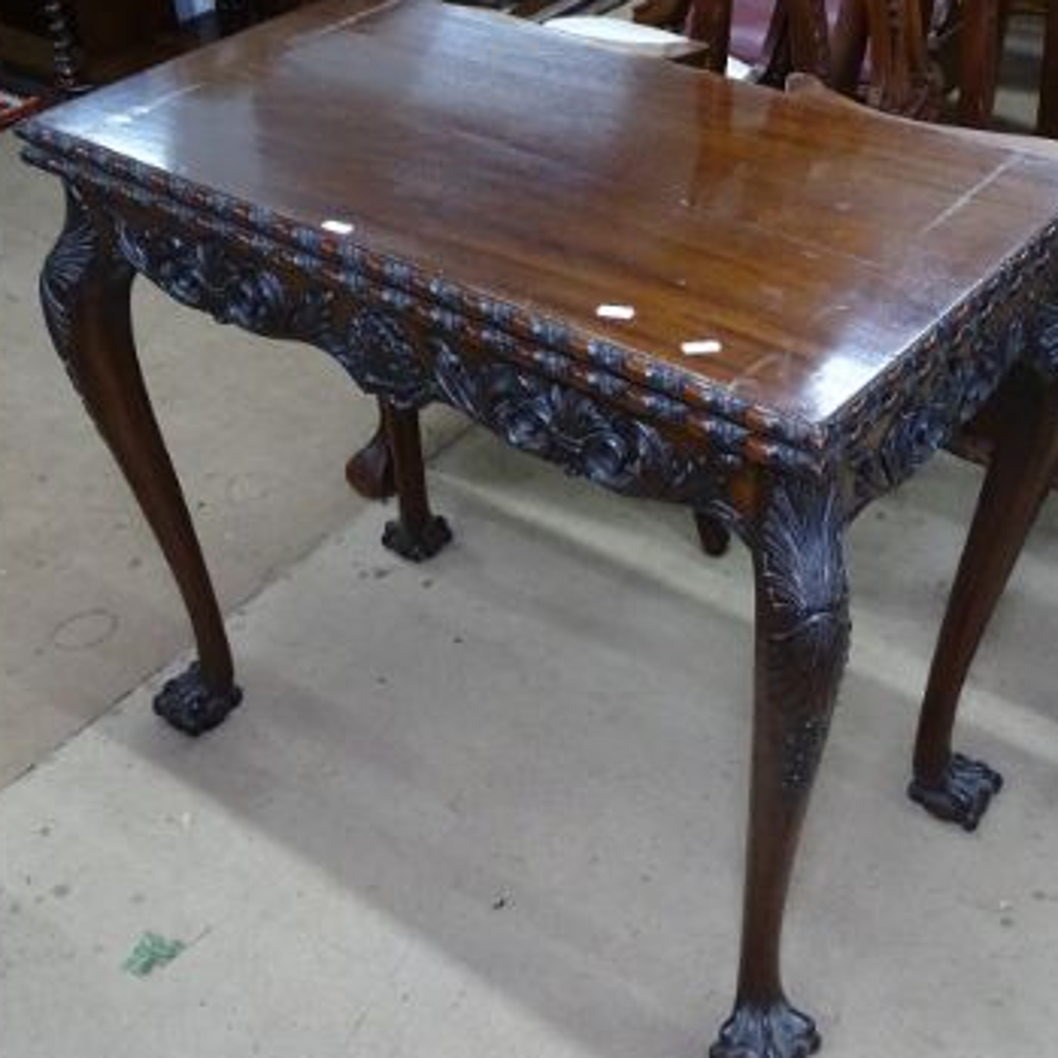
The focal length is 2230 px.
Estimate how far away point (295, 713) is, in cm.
272.8
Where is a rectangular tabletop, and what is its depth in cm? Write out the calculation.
Location: (589, 186)
Edge pixels: (53, 113), (989, 277)
Size in the image = √((989 − 53)² + (277 − 113)²) = 950 px
True size ≈ 88.5 cm
Depth = focal length × true size ÷ size in the image = 2230 × 88.5 ÷ 950 = 207.7 cm
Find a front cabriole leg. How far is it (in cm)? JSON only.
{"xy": [783, 759], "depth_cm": 198.6}
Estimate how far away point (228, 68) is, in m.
2.31
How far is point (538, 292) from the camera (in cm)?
190.5
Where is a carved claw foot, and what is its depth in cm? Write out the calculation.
Location: (765, 1044)
Edge pixels: (710, 1056), (820, 1035)
Size in the image = √((820 − 710)² + (1056 − 1035)²) = 112 px
True size ≈ 11.3 cm
Depth = focal length × true size ÷ size in the image = 2230 × 11.3 ÷ 112 = 225.0 cm
